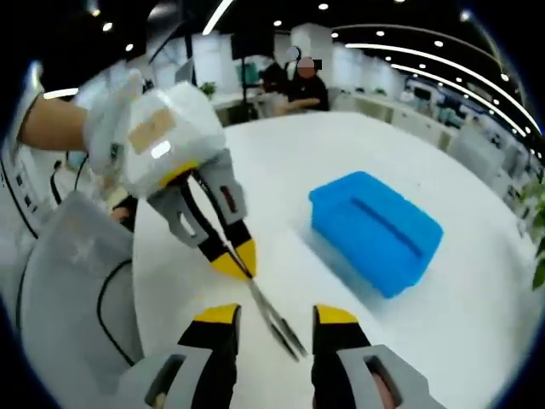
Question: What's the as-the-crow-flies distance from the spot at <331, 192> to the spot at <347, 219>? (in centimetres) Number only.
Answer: 5.2

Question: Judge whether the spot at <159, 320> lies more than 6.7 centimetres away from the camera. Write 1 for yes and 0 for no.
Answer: 1

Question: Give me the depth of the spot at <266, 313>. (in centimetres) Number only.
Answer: 17.5

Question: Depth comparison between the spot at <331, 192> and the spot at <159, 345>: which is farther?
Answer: spot at <331, 192>

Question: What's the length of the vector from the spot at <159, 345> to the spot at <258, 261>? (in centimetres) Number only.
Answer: 17.2

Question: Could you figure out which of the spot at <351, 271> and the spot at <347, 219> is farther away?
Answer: spot at <347, 219>

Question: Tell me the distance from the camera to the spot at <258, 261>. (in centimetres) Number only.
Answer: 22.4

